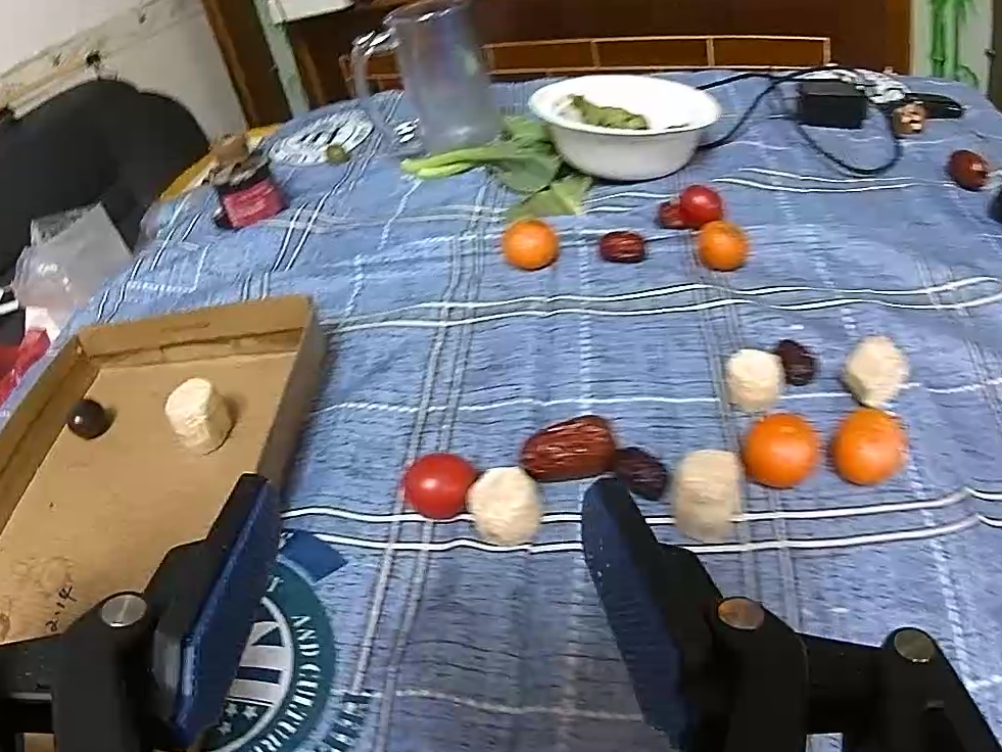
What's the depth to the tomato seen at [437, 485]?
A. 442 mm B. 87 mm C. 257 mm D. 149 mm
C

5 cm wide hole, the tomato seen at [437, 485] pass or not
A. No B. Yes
B

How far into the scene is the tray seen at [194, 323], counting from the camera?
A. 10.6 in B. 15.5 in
B

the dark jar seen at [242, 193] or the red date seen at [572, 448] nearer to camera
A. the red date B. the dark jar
A

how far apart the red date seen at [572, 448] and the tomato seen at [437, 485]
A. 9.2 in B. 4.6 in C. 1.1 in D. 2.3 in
D

